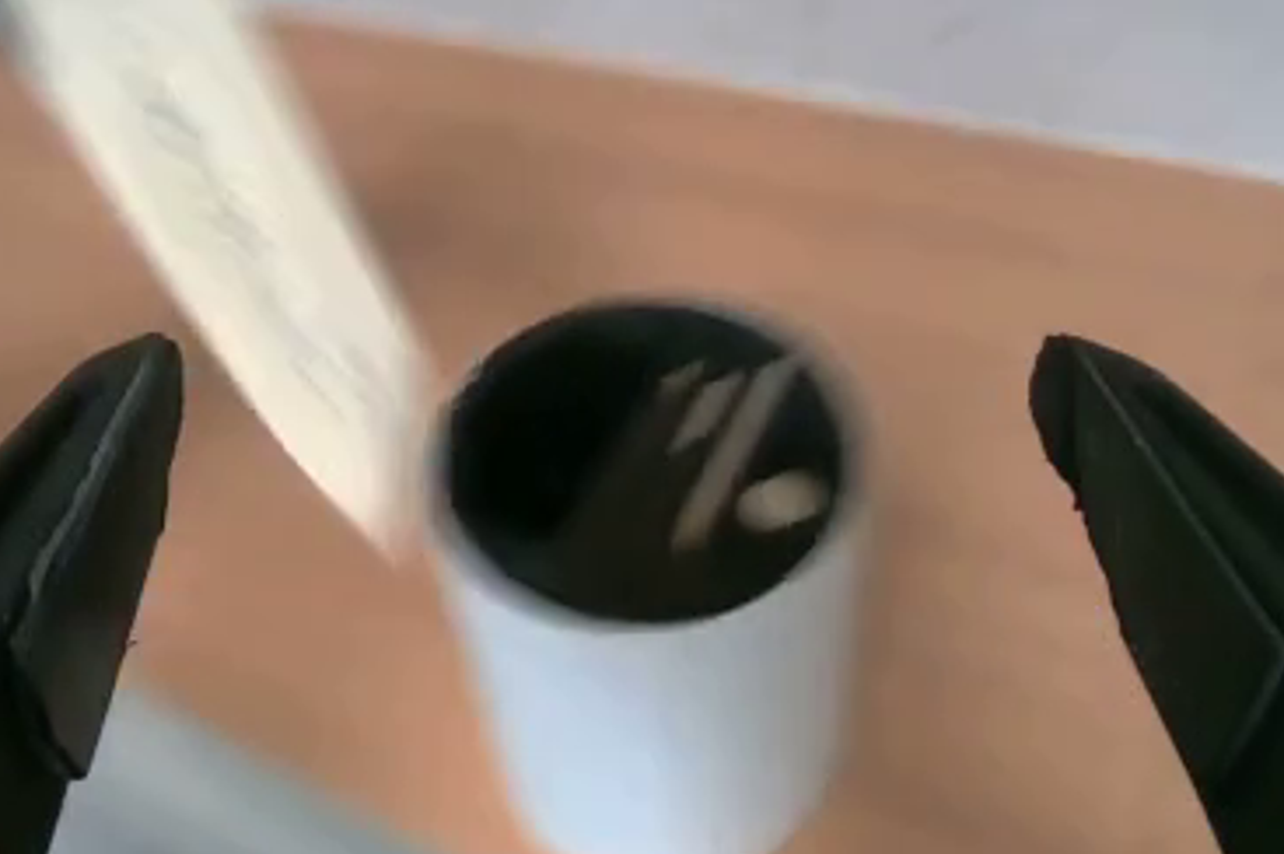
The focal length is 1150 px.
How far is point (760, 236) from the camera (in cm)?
77.4
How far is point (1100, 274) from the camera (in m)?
0.698
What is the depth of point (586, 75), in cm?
92.0
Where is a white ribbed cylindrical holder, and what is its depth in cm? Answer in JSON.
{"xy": [662, 680], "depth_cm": 35.5}
